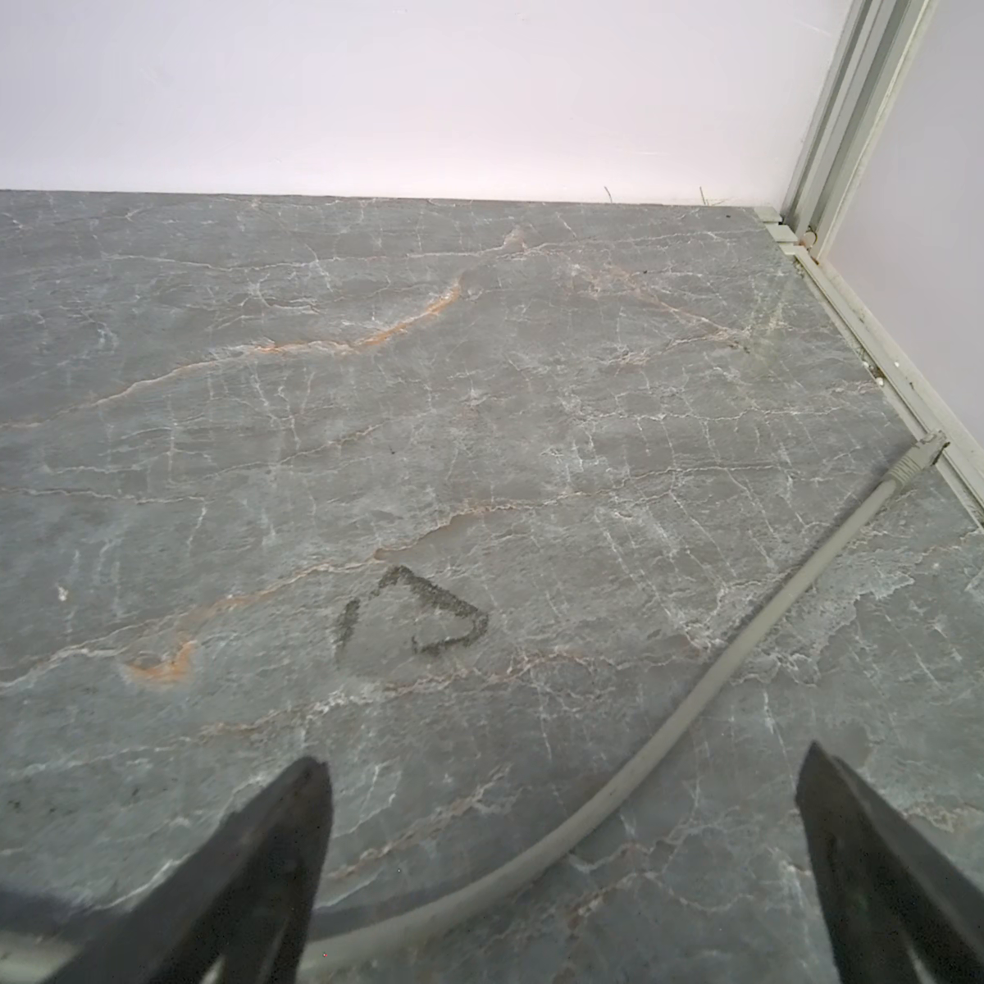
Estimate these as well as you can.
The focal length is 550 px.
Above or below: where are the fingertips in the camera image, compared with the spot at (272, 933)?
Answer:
above
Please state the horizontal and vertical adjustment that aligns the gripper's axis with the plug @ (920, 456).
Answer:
right: 16.5 cm / down: 2.0 cm
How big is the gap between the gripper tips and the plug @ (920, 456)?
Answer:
23.5 cm
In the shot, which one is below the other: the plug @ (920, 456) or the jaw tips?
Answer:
the jaw tips
